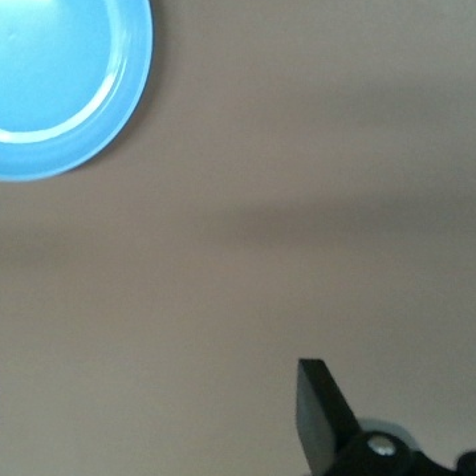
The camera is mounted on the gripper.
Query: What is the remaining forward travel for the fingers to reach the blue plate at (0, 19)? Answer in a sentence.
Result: In the gripper's forward direction, the gap from the tips to the blue plate at (0, 19) measures 205 mm.
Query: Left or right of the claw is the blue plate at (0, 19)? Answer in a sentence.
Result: Measured against the claw, the blue plate at (0, 19) lies left.
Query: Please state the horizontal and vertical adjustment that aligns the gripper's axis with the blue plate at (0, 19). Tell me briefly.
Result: Move the gripper 113 mm left and 150 mm up.
